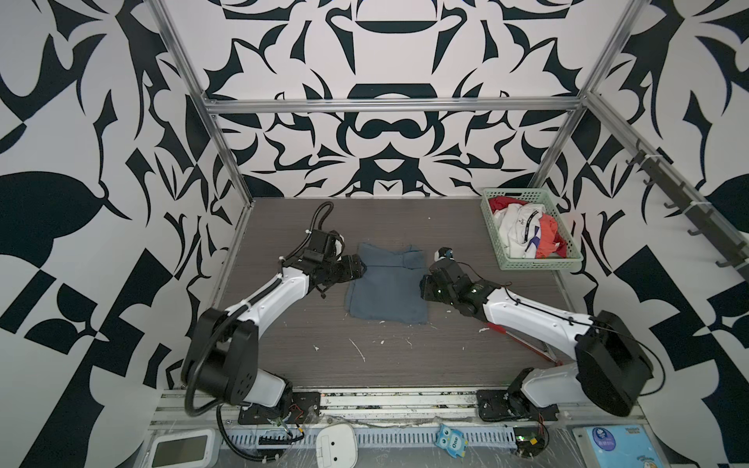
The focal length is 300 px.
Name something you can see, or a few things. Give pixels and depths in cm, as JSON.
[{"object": "red t shirt in basket", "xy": [551, 243], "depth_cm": 99.9}, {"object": "white tablet screen device", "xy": [179, 446], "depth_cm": 85.8}, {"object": "horizontal aluminium frame bar", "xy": [213, 105], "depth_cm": 94.6}]
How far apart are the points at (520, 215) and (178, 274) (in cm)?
112.4
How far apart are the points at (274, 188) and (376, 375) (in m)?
0.833
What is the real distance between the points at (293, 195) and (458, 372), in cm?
91.8
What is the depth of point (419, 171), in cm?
118.8
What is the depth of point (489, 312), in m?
0.592
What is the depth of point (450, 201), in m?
1.234
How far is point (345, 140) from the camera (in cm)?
107.7
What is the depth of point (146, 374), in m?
0.720
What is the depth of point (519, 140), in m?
1.084
